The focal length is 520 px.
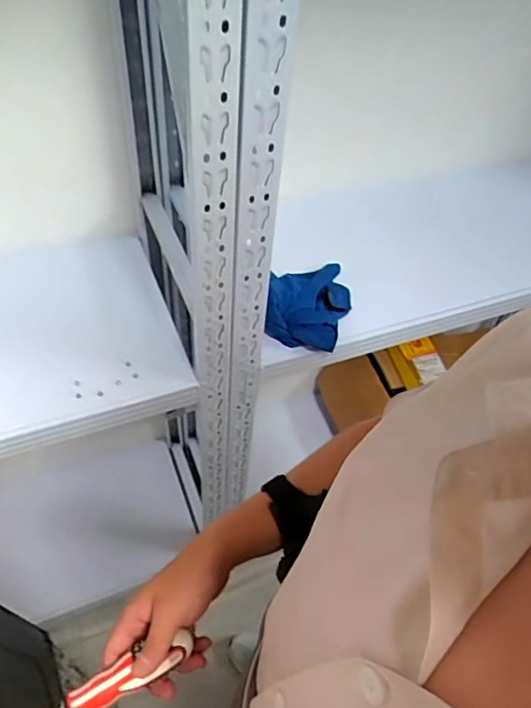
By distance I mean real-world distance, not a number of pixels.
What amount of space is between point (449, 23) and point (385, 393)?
3.332ft

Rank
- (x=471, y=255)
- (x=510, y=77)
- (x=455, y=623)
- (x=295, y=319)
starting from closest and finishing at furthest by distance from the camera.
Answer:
(x=455, y=623), (x=295, y=319), (x=510, y=77), (x=471, y=255)

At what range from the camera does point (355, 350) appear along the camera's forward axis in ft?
3.058

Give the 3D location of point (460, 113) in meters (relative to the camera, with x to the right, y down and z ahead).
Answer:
(0.399, -0.491, 1.069)

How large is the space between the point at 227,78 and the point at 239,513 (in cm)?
41.4

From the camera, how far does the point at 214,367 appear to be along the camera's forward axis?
0.819m

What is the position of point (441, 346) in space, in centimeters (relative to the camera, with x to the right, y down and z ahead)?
(51.4, -2.1, 153.2)

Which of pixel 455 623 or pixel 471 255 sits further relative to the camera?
pixel 471 255

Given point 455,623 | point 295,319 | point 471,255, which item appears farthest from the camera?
point 471,255

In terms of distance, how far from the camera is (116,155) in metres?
1.060

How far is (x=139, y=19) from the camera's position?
32.68 inches

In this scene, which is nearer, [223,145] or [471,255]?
[223,145]

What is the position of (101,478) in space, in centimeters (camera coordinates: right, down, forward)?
(-50.4, 38.3, 161.0)

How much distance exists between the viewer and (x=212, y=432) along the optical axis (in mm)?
960

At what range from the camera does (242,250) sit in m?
0.657

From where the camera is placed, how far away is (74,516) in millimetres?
1551

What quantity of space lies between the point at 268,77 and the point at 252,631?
1.425 m

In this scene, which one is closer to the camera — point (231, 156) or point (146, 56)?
point (231, 156)

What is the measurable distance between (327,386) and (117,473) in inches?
27.88

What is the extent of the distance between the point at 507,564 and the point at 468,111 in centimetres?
107.5

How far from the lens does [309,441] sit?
1.935 meters

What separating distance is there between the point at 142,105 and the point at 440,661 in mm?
957

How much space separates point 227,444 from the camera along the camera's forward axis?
1013 mm
